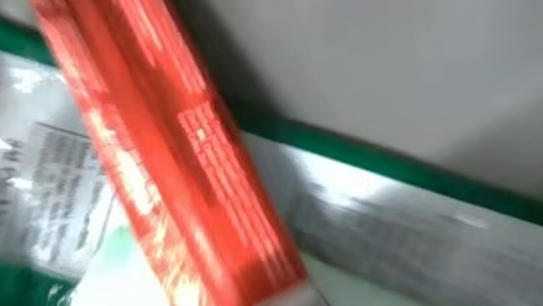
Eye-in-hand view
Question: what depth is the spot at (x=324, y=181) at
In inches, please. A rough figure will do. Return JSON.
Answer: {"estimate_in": 5}

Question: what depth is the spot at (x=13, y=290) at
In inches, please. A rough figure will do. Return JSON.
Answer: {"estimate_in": 6}

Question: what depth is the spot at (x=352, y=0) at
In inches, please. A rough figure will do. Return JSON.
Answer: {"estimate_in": 5}

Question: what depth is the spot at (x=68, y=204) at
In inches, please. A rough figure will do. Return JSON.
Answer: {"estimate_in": 6}

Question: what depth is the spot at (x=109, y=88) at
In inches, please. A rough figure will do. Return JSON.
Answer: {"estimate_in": 5}

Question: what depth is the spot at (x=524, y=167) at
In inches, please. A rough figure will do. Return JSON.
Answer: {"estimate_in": 6}

